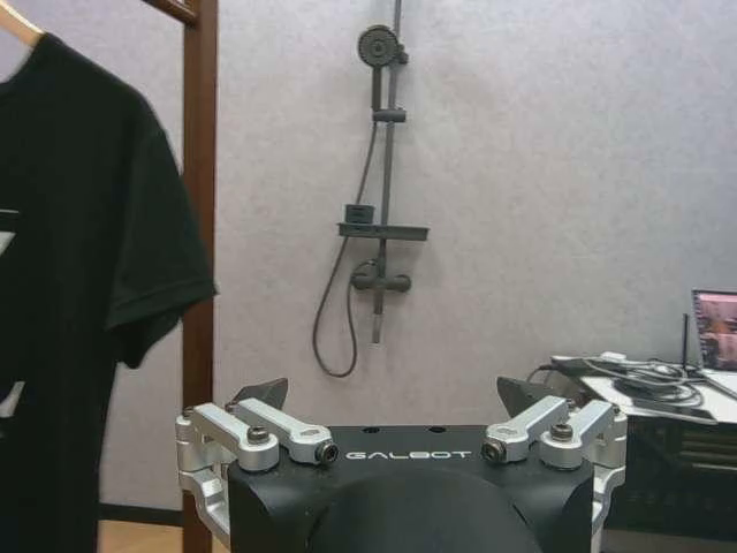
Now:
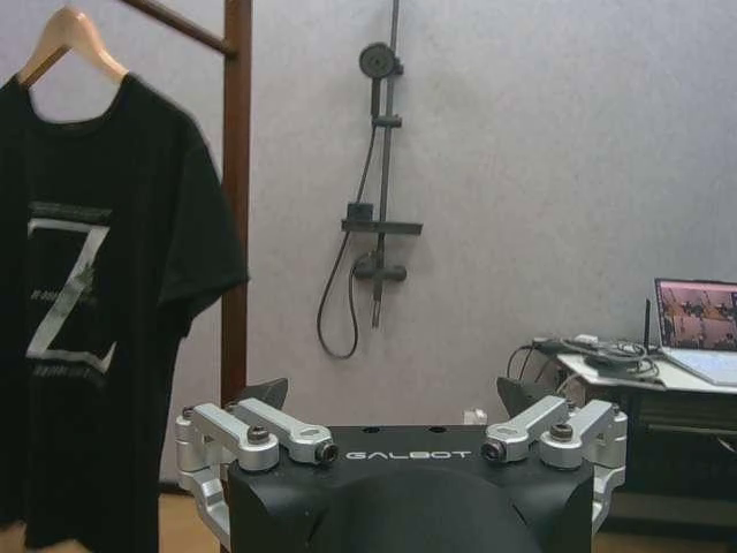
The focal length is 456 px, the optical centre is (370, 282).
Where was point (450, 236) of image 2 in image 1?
[460, 242]
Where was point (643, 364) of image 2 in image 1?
[682, 390]
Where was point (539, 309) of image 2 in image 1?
[559, 323]
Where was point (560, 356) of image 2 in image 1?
[584, 379]
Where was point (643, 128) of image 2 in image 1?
[676, 121]
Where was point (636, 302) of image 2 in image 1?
[669, 317]
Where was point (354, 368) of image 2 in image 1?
[353, 387]
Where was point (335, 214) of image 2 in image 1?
[332, 218]
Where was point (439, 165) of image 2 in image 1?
[447, 163]
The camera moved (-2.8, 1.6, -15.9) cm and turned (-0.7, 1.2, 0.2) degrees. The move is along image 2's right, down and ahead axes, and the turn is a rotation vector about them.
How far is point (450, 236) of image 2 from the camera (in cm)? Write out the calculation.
Same point in image 1: (460, 242)
Lens distortion: small
With the camera's turn undone = (460, 242) rotated by (0.7, -1.2, -0.2) degrees = (450, 236)
Disparity in x = 450 − 450 = 0 px, too small to triangulate
Estimated depth ≈ 166.2 cm
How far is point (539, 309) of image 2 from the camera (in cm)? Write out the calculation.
Same point in image 1: (559, 323)
Lens distortion: small
With the camera's turn undone = (559, 323) rotated by (0.7, -1.2, -0.2) degrees = (548, 316)
Disparity in x = 548 − 539 = 9 px, too small to triangulate
Estimated depth ≈ 167.0 cm
